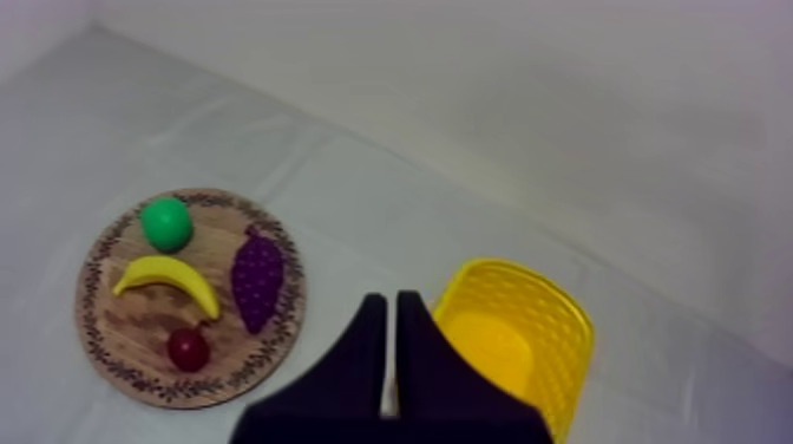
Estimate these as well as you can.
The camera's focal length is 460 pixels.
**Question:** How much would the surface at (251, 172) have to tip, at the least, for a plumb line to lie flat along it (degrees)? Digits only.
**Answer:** 90

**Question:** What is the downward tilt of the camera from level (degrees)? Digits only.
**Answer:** 53

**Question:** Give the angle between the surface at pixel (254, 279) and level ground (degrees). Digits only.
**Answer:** 21

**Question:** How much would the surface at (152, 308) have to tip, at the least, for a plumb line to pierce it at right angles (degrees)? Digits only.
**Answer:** 1

